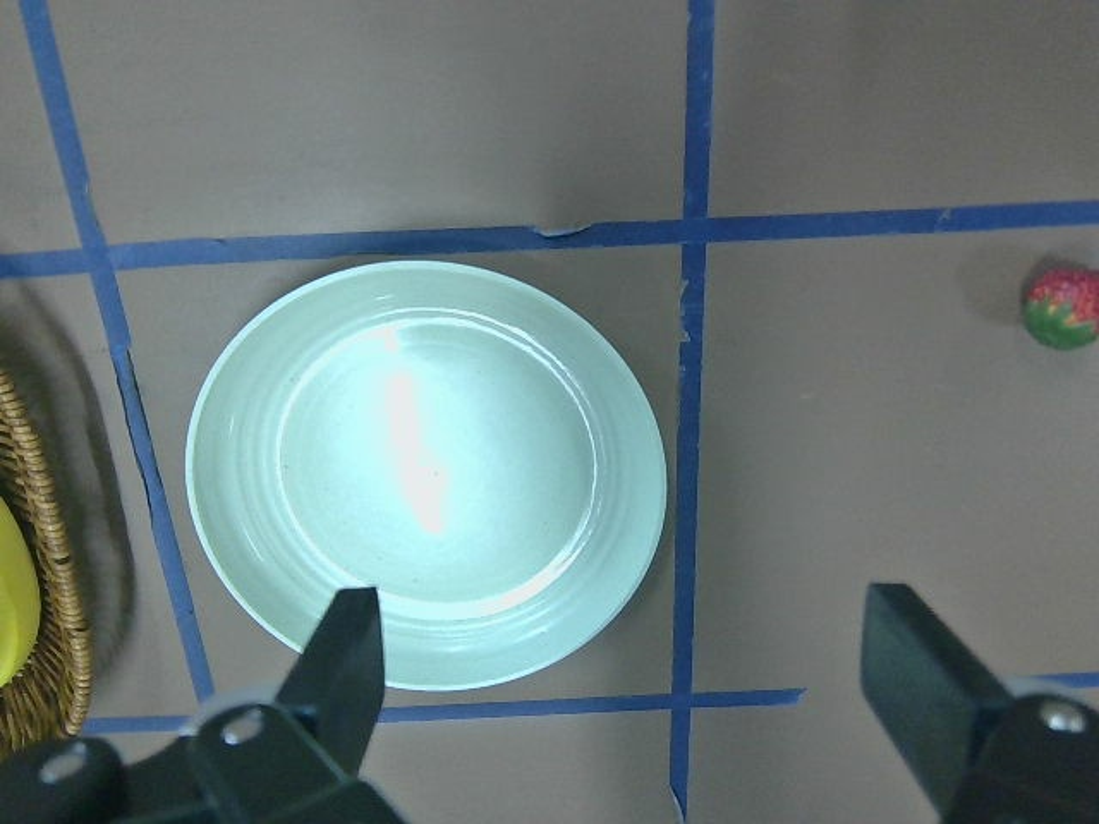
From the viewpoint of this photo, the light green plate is 34.5cm away.
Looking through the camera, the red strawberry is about 30.8cm away.
